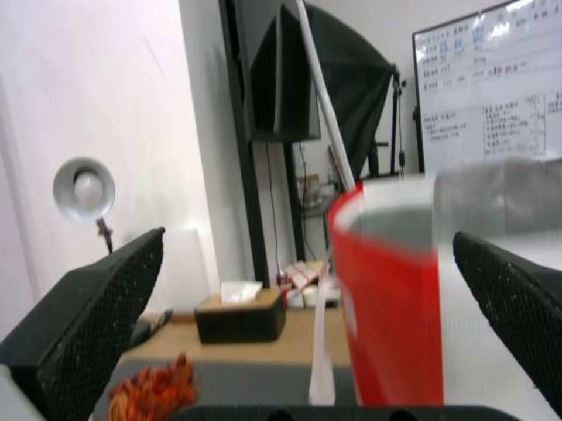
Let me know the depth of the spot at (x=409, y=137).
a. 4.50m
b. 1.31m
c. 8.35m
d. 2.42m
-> d
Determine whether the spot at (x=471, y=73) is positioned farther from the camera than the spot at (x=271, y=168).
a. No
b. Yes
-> b
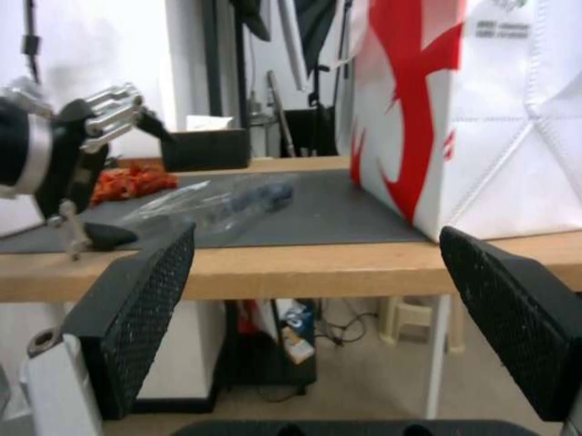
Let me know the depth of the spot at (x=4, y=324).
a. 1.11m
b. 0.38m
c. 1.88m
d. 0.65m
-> a
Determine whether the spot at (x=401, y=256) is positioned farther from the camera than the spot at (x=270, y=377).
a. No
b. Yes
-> a
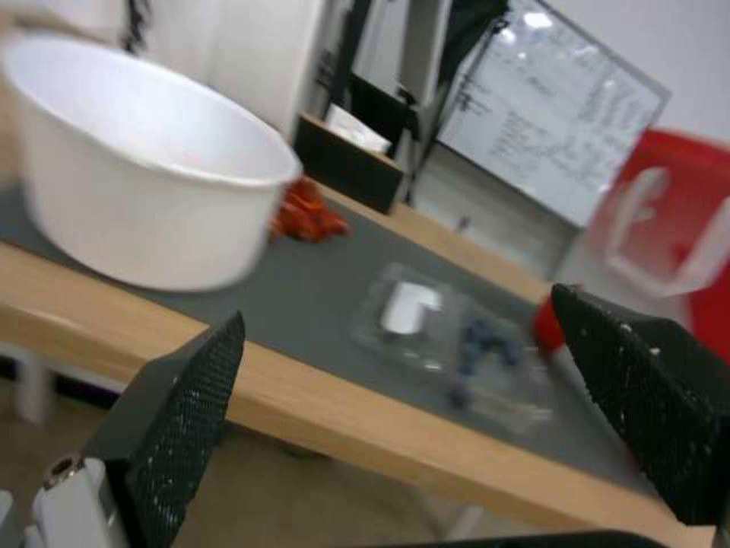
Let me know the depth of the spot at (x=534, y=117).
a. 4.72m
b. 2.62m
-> b
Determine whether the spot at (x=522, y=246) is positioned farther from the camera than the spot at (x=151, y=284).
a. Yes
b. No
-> a
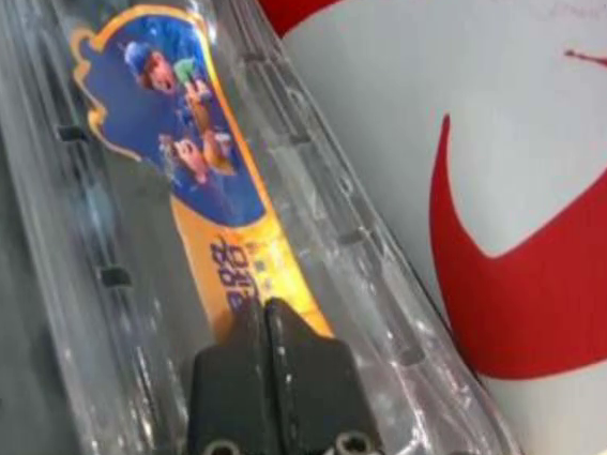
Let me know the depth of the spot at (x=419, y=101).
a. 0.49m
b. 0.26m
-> b
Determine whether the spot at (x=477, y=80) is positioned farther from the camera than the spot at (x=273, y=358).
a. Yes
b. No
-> a
